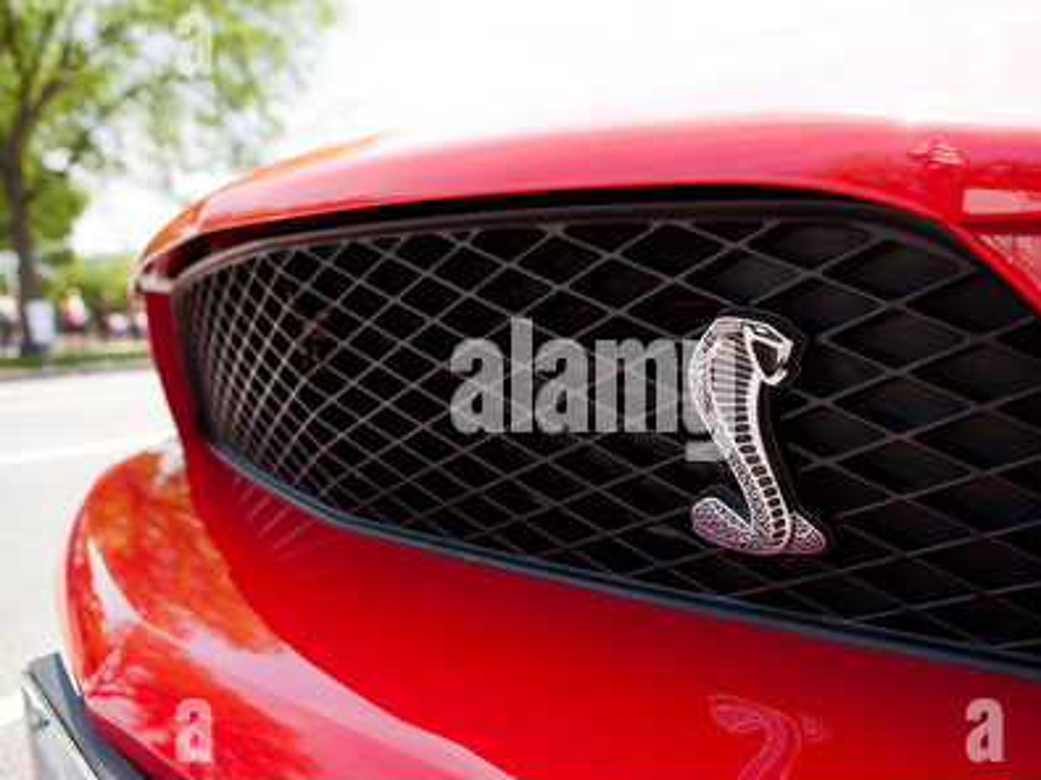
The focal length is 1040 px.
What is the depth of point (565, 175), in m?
0.520
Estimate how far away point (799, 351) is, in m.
0.516
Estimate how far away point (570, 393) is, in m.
0.623
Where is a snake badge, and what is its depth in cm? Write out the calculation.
Position in the image: (749, 436)
Opposite edges: (736, 309), (760, 554)
Apparent size = √((760 - 736)² + (554 - 309)²) = 246 px
Actual size ≈ 12.5 cm
Depth = focal length · actual size / apparent size = 1040 · 12.5 / 246 = 52.8 cm
